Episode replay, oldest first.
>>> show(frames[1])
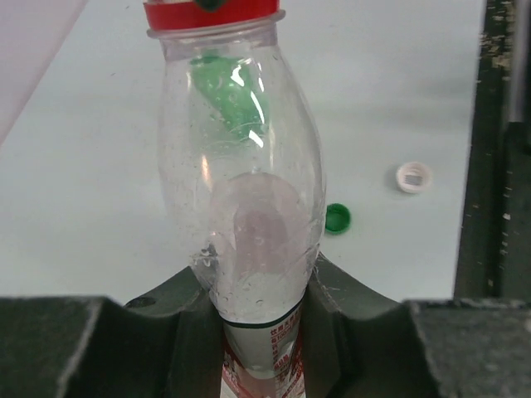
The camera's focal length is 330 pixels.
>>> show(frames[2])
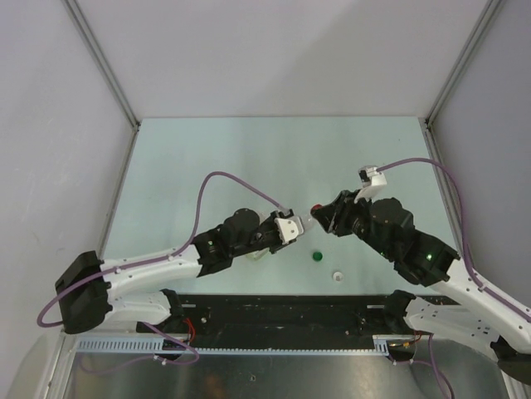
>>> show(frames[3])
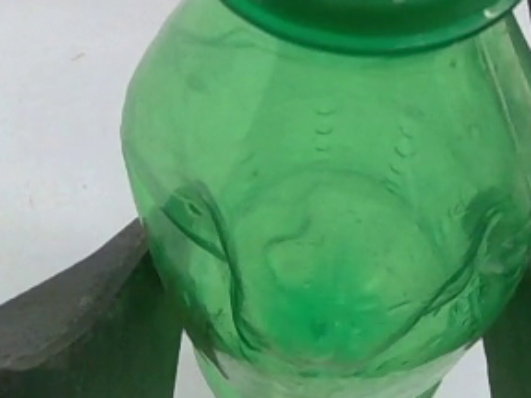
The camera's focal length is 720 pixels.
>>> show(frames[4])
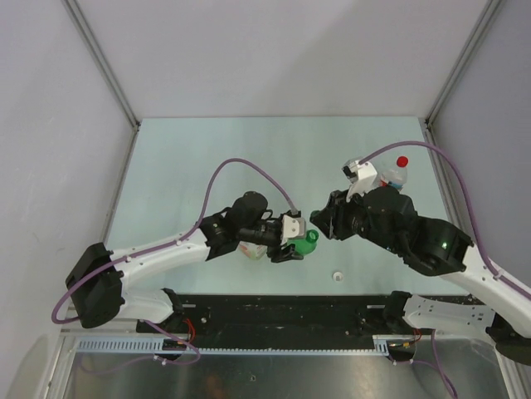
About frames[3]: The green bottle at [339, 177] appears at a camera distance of 8.6 centimetres.
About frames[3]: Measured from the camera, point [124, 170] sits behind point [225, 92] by 24.3 centimetres.
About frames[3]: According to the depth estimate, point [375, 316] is 9.4 centimetres from the camera.
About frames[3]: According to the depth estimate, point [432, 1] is 7.2 centimetres from the camera.
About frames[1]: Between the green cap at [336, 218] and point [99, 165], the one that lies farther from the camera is point [99, 165].
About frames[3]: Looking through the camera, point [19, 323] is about 9.1 centimetres away.
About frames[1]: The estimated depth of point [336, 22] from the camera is 43.1 centimetres.
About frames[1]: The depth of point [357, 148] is 35.3 centimetres.
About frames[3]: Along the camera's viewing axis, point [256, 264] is 9.3 centimetres out.
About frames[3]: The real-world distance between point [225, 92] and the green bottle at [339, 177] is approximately 1.7 centimetres.
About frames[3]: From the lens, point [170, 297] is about 12.5 centimetres away.
